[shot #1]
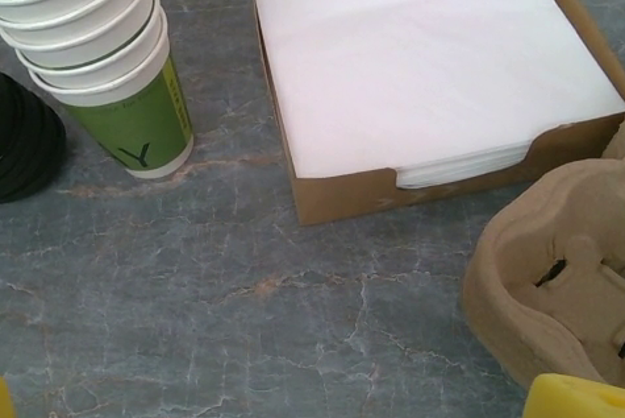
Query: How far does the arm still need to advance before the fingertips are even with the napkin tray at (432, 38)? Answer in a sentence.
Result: The gripper's remaining advance to be level with the napkin tray at (432, 38) is 297mm.
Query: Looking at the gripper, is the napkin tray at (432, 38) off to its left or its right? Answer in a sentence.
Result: With respect to the fingers, the napkin tray at (432, 38) is located on the right.
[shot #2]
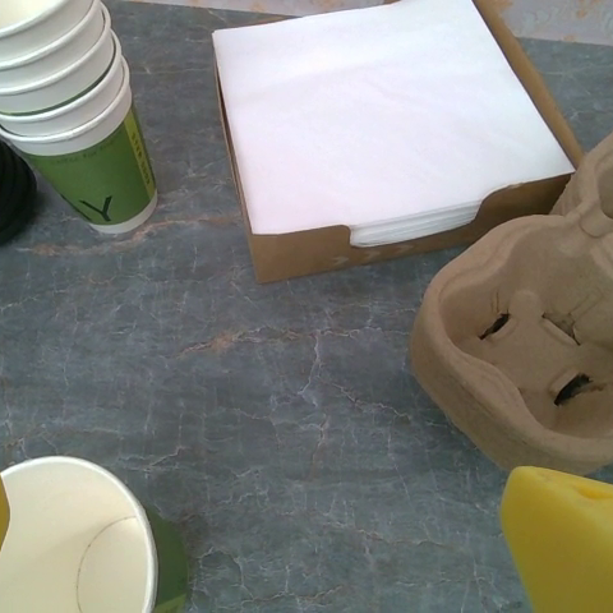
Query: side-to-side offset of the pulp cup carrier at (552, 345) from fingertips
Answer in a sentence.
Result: Laterally, the pulp cup carrier at (552, 345) lies away from the gripper tips by 153mm right.
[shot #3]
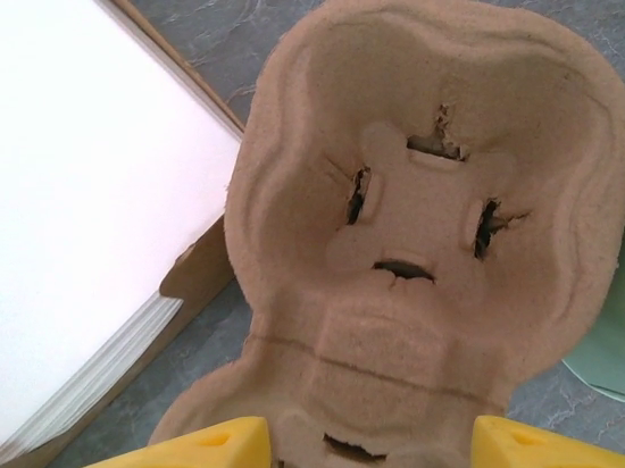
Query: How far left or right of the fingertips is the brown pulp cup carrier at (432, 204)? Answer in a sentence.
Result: Centering the tool tip on the brown pulp cup carrier at (432, 204) calls for a sideways translation of 22mm right.
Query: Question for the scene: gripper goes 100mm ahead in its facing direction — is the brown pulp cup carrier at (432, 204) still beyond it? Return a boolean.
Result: false
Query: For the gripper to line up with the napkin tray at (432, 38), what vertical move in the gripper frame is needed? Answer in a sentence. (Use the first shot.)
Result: From the hand camera's perspective, the napkin tray at (432, 38) is offset from the gripper centerline by 20mm up.
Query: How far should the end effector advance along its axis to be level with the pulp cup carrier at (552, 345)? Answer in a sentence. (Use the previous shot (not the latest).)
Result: In the gripper's forward direction, the gap from the tips to the pulp cup carrier at (552, 345) measures 149mm.
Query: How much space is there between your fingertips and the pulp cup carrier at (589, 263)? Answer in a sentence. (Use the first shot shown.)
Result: From the end effector fingertips to the pulp cup carrier at (589, 263) it is 234mm.
